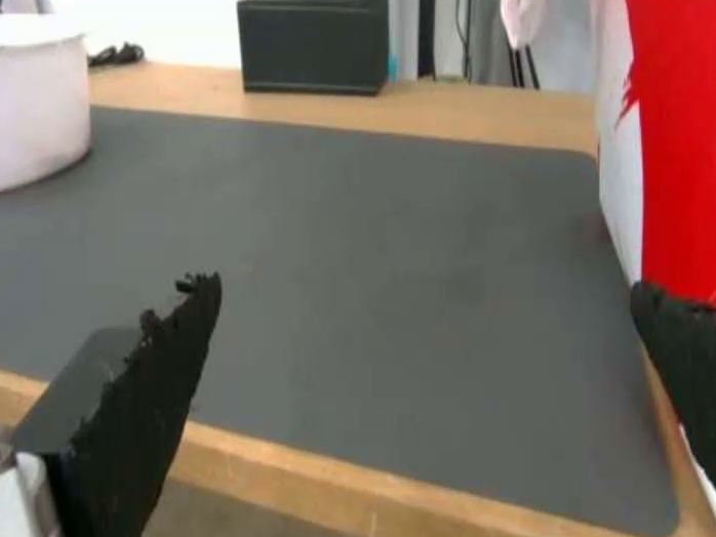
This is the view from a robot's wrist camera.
Who is nearer to the camera, the spot at pixel (496, 441) or the spot at pixel (83, 270)? The spot at pixel (496, 441)
What's nearer the camera in this picture, the spot at pixel (620, 23) or the spot at pixel (72, 424)? The spot at pixel (72, 424)
How far are the spot at pixel (72, 424) and the spot at pixel (620, 23) from each other? Approx. 25.8 centimetres
